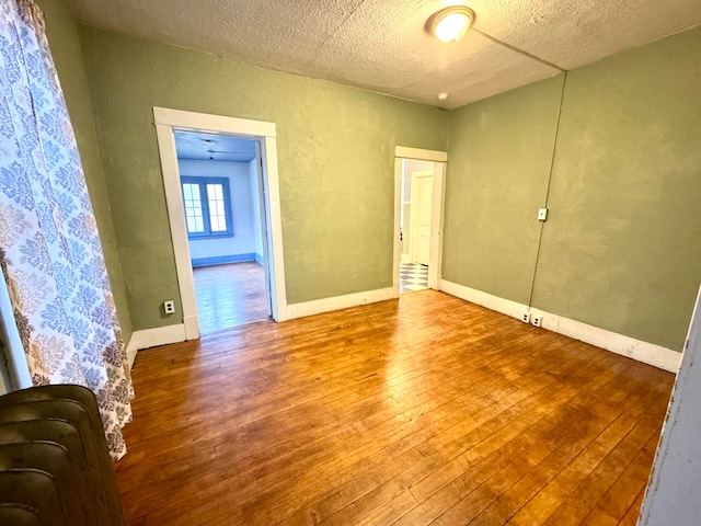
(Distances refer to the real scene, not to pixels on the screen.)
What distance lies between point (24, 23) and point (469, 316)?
3.88 m

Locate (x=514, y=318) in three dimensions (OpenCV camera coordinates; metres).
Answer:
(1.91, 0.65, 3.26)

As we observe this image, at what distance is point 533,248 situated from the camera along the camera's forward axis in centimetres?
304

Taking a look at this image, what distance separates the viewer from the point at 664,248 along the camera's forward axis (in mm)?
2199

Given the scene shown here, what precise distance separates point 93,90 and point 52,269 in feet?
6.24

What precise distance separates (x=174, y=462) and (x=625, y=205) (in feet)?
12.1

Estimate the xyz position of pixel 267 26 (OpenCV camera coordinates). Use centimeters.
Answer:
(-60, -171, 202)

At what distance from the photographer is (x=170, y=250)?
100 inches

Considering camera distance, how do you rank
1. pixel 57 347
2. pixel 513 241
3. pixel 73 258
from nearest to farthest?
pixel 57 347 < pixel 73 258 < pixel 513 241

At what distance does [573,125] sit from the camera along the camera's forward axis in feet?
8.57

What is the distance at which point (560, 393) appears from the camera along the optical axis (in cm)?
196

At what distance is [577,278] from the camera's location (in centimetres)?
272

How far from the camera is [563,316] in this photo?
2.85 meters

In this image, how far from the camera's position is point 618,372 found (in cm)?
222

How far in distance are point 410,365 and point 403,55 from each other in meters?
2.64

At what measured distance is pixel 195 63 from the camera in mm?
2389

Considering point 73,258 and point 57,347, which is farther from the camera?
point 73,258

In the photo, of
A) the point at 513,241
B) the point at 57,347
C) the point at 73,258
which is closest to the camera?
the point at 57,347

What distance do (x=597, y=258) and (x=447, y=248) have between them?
1756 mm

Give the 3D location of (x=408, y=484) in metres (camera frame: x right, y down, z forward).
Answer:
(0.27, 1.06, 1.33)

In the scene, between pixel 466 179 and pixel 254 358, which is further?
pixel 466 179

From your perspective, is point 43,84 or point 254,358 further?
point 254,358

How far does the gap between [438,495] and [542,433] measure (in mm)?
803
